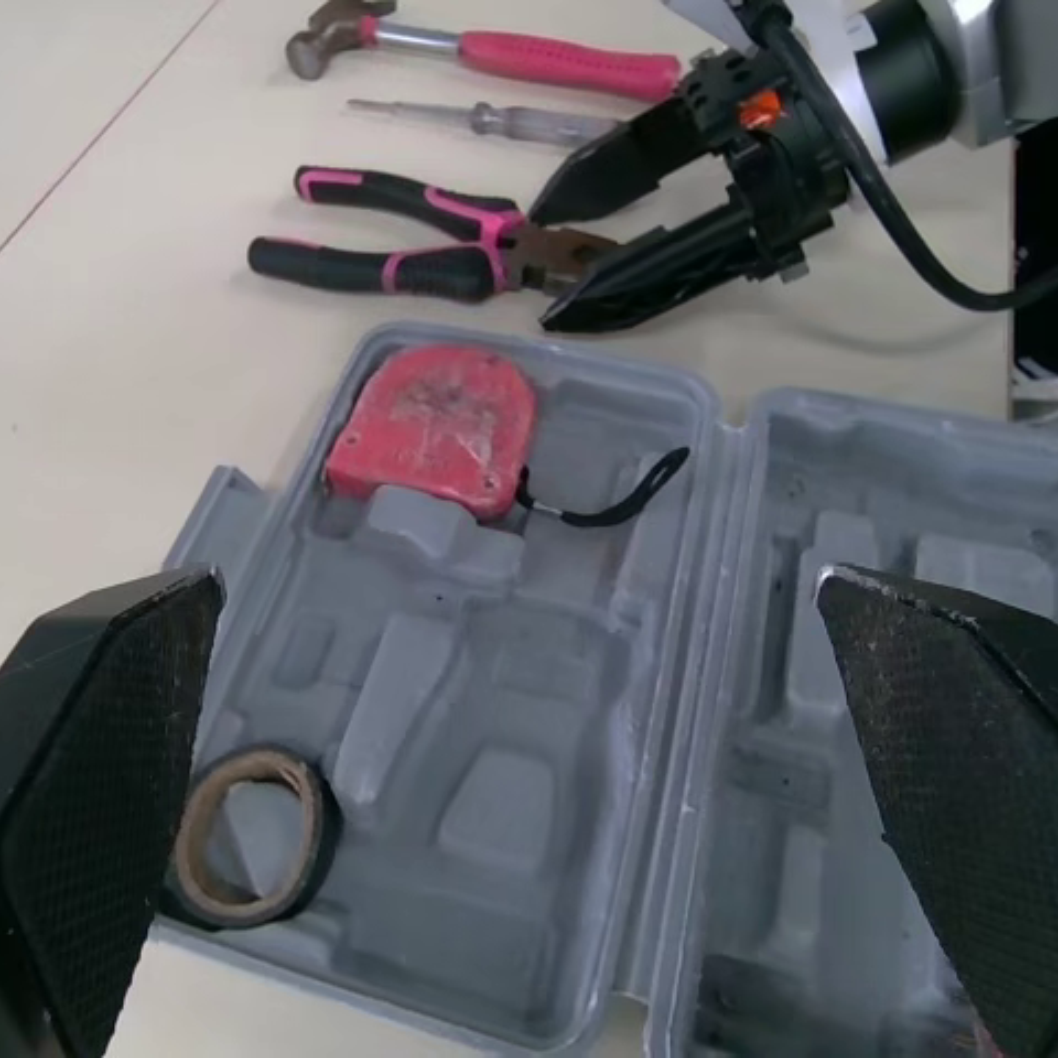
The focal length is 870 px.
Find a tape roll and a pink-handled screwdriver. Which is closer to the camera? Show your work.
Tape roll: pixel (223, 909), depth ~ 20.3 cm
Pink-handled screwdriver: pixel (521, 54), depth ~ 38.9 cm
Compare the depths: 20.3 < 38.9
Closer to the camera: tape roll
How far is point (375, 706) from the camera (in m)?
0.230
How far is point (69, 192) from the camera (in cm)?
38.4
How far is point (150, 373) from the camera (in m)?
0.319
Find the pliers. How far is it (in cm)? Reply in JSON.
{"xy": [501, 254], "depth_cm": 32.1}
